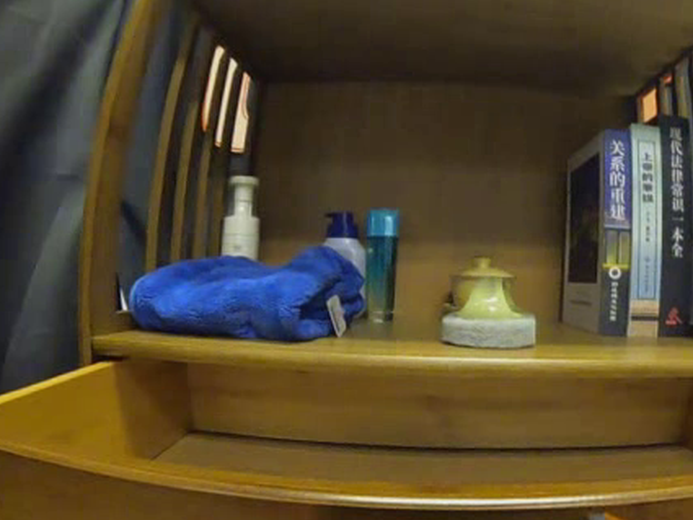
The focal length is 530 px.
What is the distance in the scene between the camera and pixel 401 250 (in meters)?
0.754

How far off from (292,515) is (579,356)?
286mm

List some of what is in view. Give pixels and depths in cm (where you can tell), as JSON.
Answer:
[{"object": "wooden drawer", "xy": [57, 509], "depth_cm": 16.9}, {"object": "countertop", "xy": [644, 359], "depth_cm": 34.8}, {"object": "white pump bottle", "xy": [240, 215], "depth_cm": 68.0}, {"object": "blue towel", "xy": [245, 297], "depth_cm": 42.0}, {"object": "blue-capped bottle", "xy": [341, 238]}, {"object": "small green lidded jar", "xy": [486, 305]}]

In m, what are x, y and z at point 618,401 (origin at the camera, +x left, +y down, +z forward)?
(-0.250, 0.149, 0.433)

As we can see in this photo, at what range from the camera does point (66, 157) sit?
3.884ft

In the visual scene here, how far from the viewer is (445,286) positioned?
2.421 ft

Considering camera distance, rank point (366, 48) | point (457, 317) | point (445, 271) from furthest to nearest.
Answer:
point (445, 271) > point (366, 48) > point (457, 317)

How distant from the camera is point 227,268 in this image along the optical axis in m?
0.522

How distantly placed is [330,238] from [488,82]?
351mm

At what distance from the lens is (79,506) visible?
16.7 centimetres

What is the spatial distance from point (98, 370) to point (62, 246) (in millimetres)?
974

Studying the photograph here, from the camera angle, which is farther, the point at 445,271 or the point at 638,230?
the point at 445,271

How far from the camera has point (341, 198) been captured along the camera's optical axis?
77.6cm

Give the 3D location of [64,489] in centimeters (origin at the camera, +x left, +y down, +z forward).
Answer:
(11.6, 9.4, 16.8)

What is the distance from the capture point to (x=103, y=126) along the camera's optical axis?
42.9 cm

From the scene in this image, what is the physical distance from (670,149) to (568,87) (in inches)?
9.71

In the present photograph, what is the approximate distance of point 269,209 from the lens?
0.795 meters

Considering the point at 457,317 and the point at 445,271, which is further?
the point at 445,271
